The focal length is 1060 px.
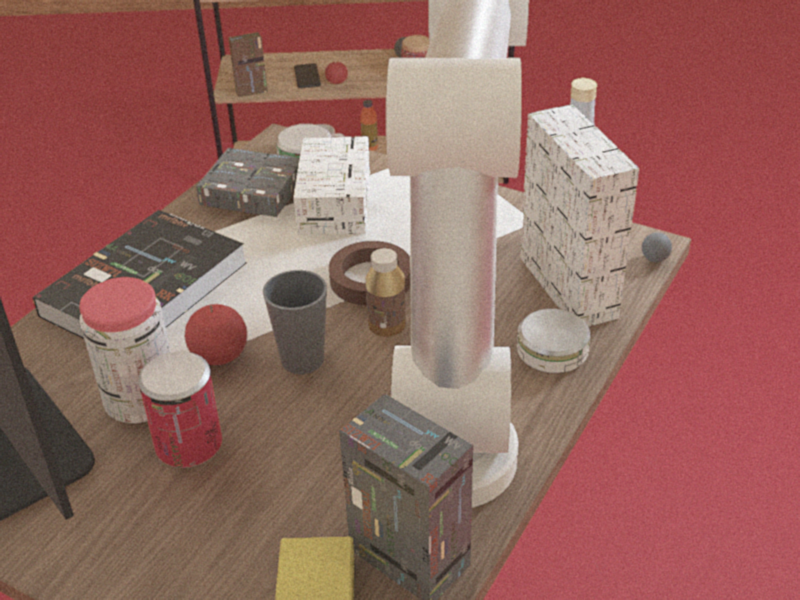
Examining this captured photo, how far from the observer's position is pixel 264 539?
107.3 centimetres

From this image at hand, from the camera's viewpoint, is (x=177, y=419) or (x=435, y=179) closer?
(x=435, y=179)

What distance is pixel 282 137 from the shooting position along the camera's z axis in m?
1.628

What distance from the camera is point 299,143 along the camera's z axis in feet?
5.292

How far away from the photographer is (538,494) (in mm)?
1115

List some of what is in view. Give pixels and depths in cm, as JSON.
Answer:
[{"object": "jar", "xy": [122, 341], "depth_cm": 112.3}, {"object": "box", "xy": [408, 496], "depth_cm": 92.9}]

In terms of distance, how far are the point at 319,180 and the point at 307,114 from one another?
219.1cm

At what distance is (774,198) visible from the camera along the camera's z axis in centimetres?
313.9

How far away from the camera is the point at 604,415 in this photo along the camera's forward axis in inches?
96.95

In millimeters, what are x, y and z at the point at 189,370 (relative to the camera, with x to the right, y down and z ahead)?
(-220, 74, 1110)

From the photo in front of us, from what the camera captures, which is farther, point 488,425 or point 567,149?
point 567,149

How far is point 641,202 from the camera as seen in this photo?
3.142 meters

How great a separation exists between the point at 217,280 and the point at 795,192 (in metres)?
2.284

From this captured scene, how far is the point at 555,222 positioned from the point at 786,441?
4.428 feet

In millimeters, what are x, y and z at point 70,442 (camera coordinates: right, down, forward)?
(-364, 157, 1172)

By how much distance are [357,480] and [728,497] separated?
4.941ft

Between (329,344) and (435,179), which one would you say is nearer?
(435,179)

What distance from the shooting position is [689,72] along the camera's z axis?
12.377ft
